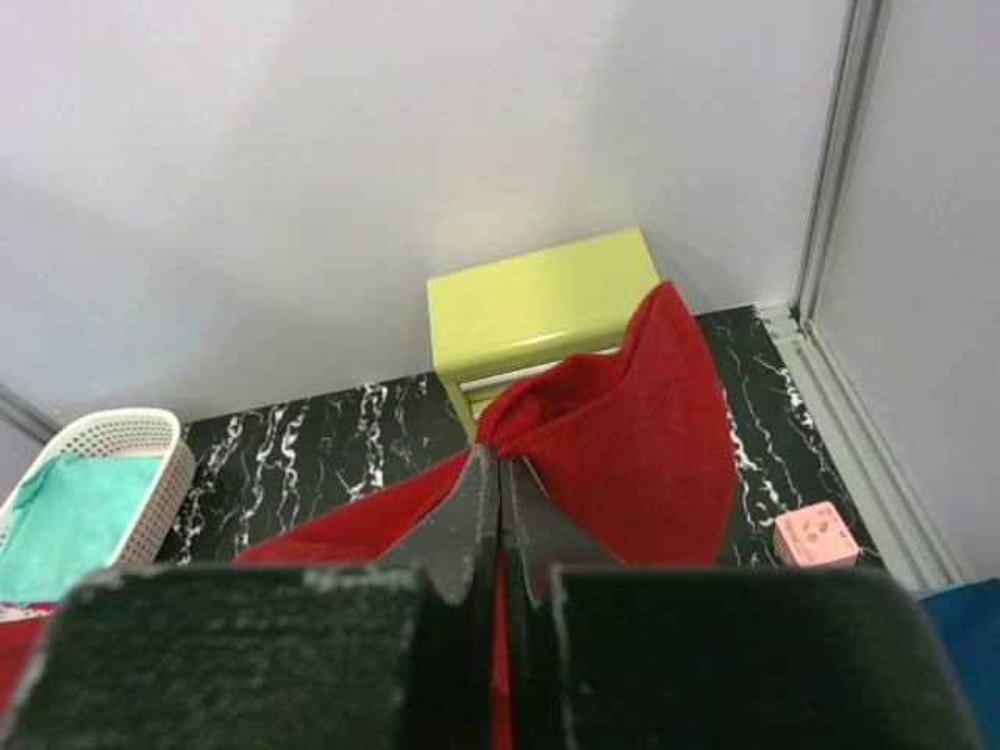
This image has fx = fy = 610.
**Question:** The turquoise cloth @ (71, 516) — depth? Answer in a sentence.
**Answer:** The turquoise cloth @ (71, 516) has a depth from the camera of 87.7 cm.

